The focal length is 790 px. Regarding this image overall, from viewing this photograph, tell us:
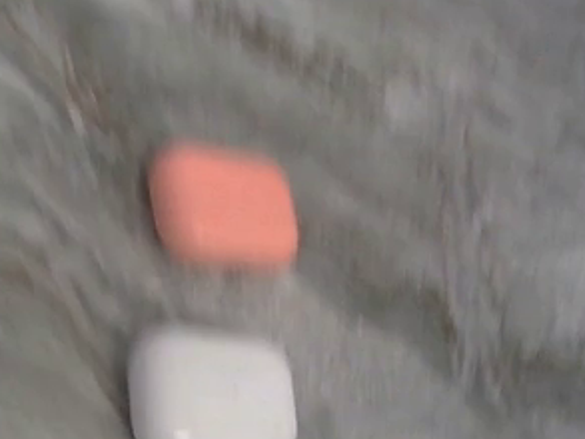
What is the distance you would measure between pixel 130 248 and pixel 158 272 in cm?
1.3

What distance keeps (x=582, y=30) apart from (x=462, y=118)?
0.263m

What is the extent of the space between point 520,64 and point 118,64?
1.123ft

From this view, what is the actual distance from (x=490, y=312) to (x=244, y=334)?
166 millimetres

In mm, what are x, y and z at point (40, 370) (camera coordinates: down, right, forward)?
(44, -74, 223)

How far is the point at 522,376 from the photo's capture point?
1.297 feet

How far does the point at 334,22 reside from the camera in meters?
0.422

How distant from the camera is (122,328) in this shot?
249 mm

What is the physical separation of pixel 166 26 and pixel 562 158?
31.4 centimetres

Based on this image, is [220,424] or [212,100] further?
[212,100]

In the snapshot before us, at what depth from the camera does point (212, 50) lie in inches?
13.56

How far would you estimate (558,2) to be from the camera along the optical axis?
66.7 centimetres

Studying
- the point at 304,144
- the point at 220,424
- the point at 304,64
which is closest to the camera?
the point at 220,424

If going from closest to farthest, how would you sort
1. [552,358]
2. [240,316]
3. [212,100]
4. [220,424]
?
[220,424] < [240,316] < [212,100] < [552,358]

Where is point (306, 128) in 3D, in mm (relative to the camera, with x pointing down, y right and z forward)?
(-40, 6, 365)

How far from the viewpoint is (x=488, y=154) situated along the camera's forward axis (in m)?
0.472

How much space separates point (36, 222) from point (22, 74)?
5.7cm

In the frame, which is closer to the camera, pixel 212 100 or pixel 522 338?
pixel 212 100

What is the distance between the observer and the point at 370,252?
0.356 m

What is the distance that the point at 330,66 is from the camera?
40.1cm

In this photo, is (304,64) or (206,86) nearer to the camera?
(206,86)

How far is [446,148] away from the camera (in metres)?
0.443

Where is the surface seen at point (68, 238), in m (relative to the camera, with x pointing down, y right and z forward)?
(0.006, -0.073, 0.250)
